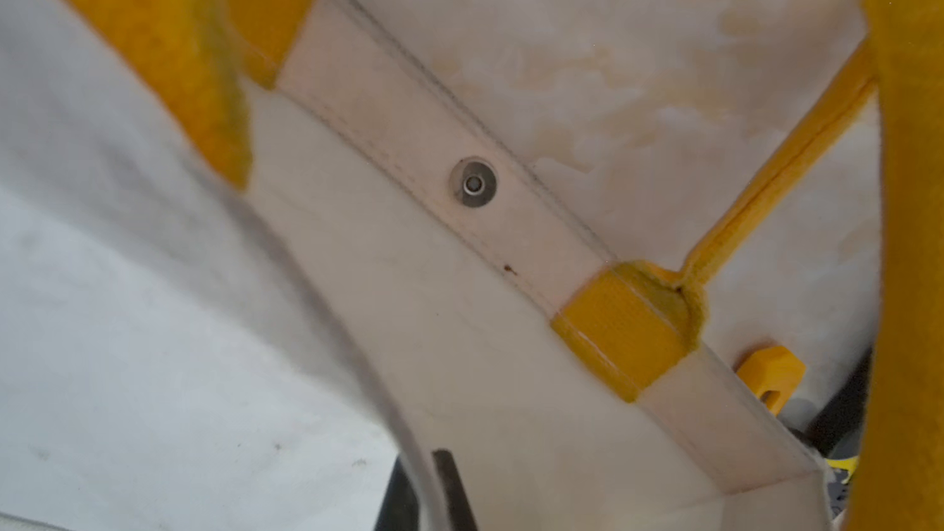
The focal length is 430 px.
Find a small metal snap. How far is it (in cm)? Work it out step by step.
Position in the image: (472, 180)
Edge pixels: (455, 167), (492, 197)
Size in pixels = √((492 − 455)² + (197 − 167)²) = 48 px
True size ≈ 1.6 cm
Distance from the camera = focal length × true size / size in pixels = 430 × 1.6 / 48 = 14.3 cm
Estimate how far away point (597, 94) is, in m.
0.13
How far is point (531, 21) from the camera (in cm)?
11.9
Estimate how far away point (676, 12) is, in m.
0.12
